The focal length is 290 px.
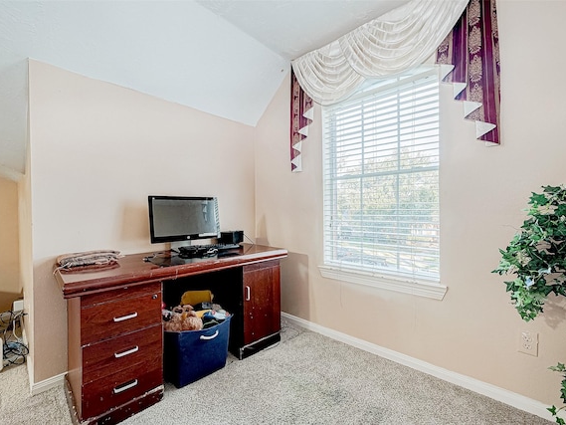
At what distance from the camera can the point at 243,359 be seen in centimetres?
231

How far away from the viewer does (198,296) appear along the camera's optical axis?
264 cm

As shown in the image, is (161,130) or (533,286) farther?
(161,130)

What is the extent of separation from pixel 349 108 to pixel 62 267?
2.40 metres

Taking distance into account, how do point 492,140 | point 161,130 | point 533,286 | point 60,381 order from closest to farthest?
1. point 533,286
2. point 492,140
3. point 60,381
4. point 161,130

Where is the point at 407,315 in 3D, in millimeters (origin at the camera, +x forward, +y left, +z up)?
(2162, -935, -768)

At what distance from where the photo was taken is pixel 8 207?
3.30m

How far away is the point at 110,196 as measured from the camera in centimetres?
227

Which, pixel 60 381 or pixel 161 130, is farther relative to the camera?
pixel 161 130

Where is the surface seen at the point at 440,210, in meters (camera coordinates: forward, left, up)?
(1.98, -1.09, 0.01)

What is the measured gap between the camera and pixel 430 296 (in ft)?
6.65

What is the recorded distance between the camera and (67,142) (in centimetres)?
207

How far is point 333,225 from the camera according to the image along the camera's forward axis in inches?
105

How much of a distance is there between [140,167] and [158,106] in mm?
554

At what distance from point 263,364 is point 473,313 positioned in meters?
1.52

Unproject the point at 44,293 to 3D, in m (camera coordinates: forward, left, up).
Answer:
(1.99, 1.58, -0.54)

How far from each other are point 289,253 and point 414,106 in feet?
5.72

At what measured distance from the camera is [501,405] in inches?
67.0

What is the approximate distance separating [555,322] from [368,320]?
1.19m

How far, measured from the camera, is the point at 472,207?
183cm

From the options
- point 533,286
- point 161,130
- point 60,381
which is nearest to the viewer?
point 533,286

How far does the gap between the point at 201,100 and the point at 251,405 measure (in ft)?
8.14

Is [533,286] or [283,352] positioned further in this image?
[283,352]
